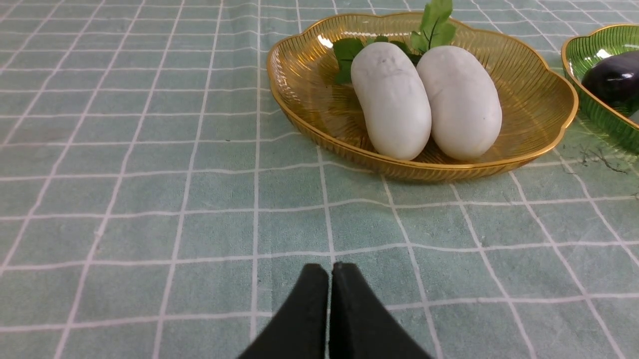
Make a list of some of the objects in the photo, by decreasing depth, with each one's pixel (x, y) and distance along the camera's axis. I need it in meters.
- green oval basket: [579, 54], 0.434 m
- green leaf: [343, 76], 0.422 m
- green leaf: [446, 33], 0.418 m
- green leaf: [344, 49], 0.416 m
- green leaf: [418, 41], 0.406 m
- gold oval basket: [538, 104], 0.388 m
- dark purple eggplant: [614, 80], 0.386 m
- white oblong vegetable: [466, 108], 0.318 m
- white oblong vegetable: [392, 95], 0.318 m

